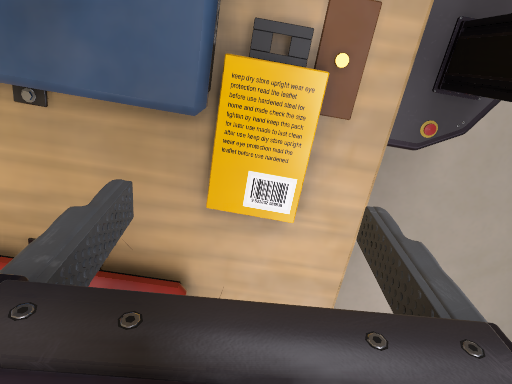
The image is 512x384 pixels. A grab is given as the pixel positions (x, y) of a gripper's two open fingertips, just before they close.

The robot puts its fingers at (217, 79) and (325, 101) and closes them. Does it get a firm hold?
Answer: Yes

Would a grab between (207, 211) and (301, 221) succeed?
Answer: No

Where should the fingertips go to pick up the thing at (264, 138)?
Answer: [[213, 116], [317, 135]]

